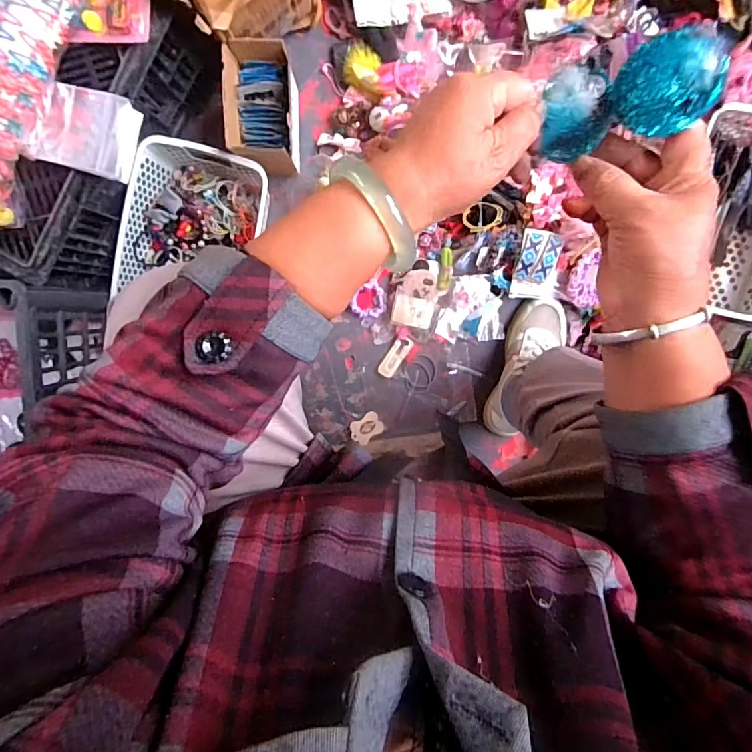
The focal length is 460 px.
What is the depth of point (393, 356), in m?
0.79
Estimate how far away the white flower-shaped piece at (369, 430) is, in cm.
80.6
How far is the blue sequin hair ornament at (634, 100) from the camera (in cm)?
27.1
